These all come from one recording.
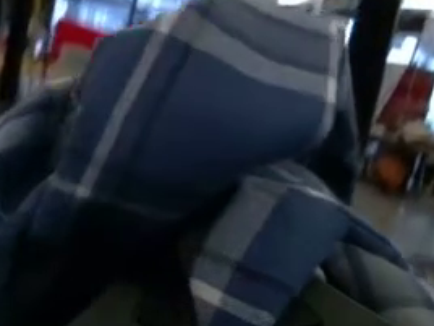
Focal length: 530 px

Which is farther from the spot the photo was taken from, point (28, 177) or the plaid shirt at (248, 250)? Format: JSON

{"value": "point (28, 177)"}

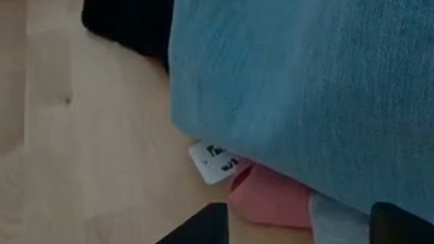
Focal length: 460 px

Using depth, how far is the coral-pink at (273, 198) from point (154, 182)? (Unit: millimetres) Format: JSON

{"value_mm": 96}

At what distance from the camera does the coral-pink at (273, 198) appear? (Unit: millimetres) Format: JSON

{"value_mm": 300}

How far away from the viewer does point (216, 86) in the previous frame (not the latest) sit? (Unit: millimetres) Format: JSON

{"value_mm": 85}

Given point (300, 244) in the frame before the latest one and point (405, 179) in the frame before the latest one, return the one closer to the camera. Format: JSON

{"value": "point (300, 244) in the frame before the latest one"}

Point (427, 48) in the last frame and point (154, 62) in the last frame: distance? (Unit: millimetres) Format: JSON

{"value_mm": 325}

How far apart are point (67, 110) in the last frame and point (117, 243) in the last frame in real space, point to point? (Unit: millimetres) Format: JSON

{"value_mm": 152}

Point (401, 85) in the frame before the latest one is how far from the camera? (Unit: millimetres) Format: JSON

{"value_mm": 5051}

